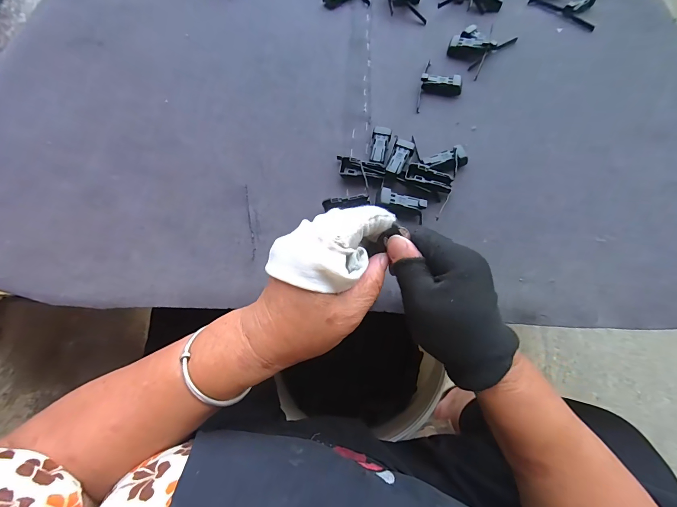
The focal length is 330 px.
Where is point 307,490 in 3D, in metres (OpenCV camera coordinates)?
(-0.018, 0.142, 0.196)

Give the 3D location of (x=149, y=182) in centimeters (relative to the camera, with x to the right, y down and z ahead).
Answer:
(-21.1, -7.9, 36.4)

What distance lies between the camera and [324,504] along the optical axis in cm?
19.0

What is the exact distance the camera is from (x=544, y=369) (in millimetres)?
750

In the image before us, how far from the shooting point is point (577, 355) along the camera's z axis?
0.76m

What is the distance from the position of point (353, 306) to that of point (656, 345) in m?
0.90

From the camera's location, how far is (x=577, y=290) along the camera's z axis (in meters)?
0.29

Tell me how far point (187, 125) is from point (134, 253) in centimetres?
16.8

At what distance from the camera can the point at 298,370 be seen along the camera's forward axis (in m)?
0.60

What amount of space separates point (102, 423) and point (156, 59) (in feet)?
1.47

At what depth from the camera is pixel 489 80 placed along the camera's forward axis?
1.309 feet

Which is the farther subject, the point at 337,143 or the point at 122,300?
the point at 337,143

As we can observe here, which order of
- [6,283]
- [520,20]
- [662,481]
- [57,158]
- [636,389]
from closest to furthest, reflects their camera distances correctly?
[662,481]
[6,283]
[57,158]
[520,20]
[636,389]

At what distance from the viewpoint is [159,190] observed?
0.36m

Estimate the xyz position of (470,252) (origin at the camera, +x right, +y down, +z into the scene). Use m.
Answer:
(0.089, -0.001, 0.222)

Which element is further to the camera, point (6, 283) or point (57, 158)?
point (57, 158)

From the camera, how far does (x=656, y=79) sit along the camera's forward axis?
384mm

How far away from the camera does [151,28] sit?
0.47m

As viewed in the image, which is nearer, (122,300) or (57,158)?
(122,300)

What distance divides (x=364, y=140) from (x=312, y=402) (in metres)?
0.46

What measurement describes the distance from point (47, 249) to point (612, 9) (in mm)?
738

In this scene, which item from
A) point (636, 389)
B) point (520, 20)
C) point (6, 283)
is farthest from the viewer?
point (636, 389)

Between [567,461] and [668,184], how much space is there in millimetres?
299
